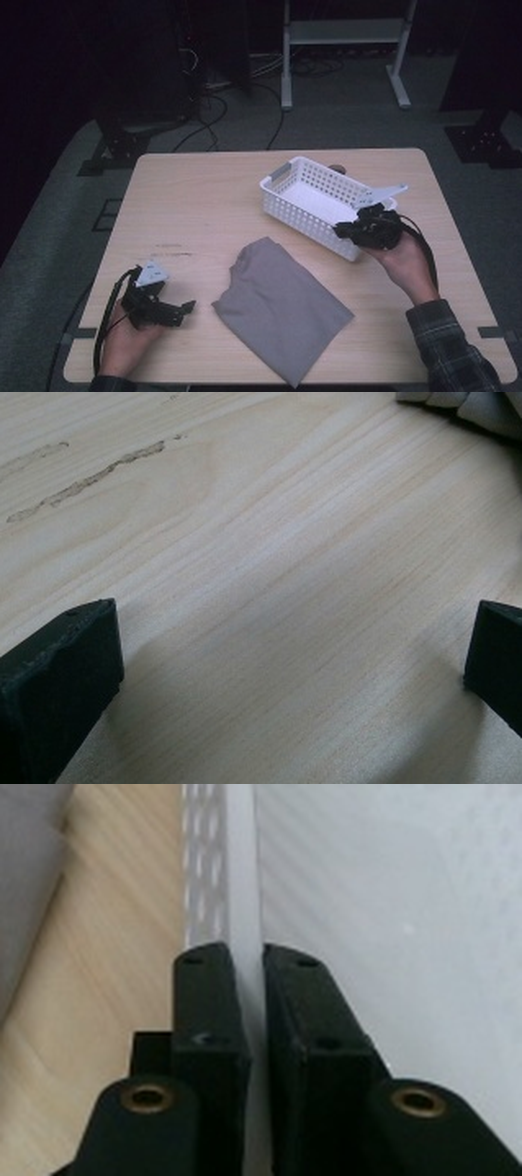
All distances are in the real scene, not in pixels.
Distance between the spot at (45, 1038) and the spot at (272, 791) please
Use a full sentence.
Taking depth into account, the spot at (45, 1038) and the spot at (272, 791) are 12.8 centimeters apart.
Could you check if the spot at (414, 876) is closer to the camera than 10 centimeters?
Nope.
The spot at (502, 888) vs the spot at (157, 1115): is the first one nearer the camera?
Nope.
